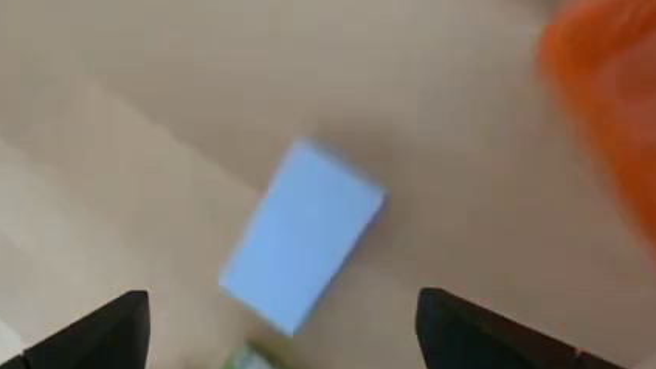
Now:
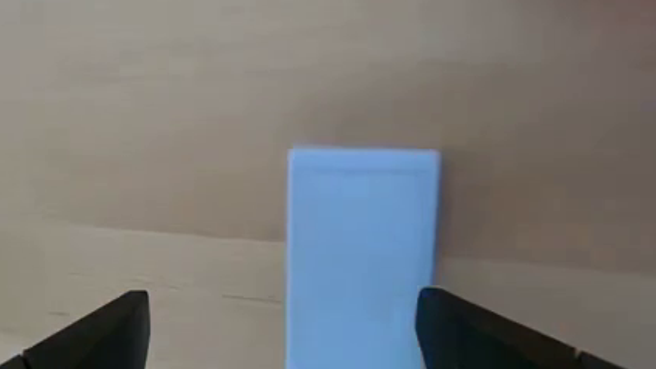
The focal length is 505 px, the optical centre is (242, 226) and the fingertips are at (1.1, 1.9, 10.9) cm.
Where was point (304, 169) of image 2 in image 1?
[298, 162]
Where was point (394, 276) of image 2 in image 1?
[317, 258]
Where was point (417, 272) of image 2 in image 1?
[333, 263]
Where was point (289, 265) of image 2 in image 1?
[256, 215]
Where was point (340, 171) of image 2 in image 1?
[319, 175]
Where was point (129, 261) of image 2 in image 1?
[146, 151]
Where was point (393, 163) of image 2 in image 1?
[352, 189]
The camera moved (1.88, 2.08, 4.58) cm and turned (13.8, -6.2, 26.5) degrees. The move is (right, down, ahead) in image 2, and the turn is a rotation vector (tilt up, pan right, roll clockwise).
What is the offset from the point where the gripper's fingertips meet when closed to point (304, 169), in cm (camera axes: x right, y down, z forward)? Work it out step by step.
Match in image 1: (298, 162)
Lens distortion: small
Without the rotation = (298, 162) rotated by (-13.8, 6.2, -26.5) degrees = (345, 249)
Parallax in y = 249 − 169 = 80 px
Pixels from centre = 249 − 226 = 23 px
Depth = (focal length × move down − pixels from centre × move ahead) / parallax = (505 × 2.08 − 23 × 4.58) / 80 = (1050.4 − 105.34) / 80 = 945.06 / 80 = 11.8 cm
Right of the camera = (x − centre x) × depth / focal length = (304 − 242) × 11.8 / 505 = 1.4 cm
Down from the camera = (y − centre y) × depth / focal length = (169 − 226) × 11.8 / 505 = -1.3 cm
Offset = (right, down, depth) − fingertips = (1.4, -1.3, 11.8) − (1.1, 1.9, 10.9) = (0.3, -3.2, 0.9) cm
Would the fingertips close on that exact spot? no
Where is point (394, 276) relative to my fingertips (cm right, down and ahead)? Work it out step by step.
Match in image 1: (317, 258)
Lens distortion: small
Without the rotation = (317, 258) rotated by (-13.8, 6.2, -26.5) degrees = (412, 329)
Parallax in y = 329 − 276 = 53 px
Pixels from centre = 329 − 226 = 103 px
Depth = (focal length × move down − pixels from centre × move ahead) / parallax = (505 × 2.08 − 103 × 4.58) / 53 = (1050.4 − 471.74) / 53 = 578.66 / 53 = 10.9 cm
Right of the camera = (x − centre x) × depth / focal length = (394 − 242) × 10.9 / 505 = 3.3 cm
Down from the camera = (y − centre y) × depth / focal length = (276 − 226) × 10.9 / 505 = 1.1 cm
Offset = (right, down, depth) − fingertips = (3.3, 1.1, 10.9) − (1.1, 1.9, 10.9) = (2.2, -0.8, 0.0) cm
Would the fingertips close on that exact spot? maybe
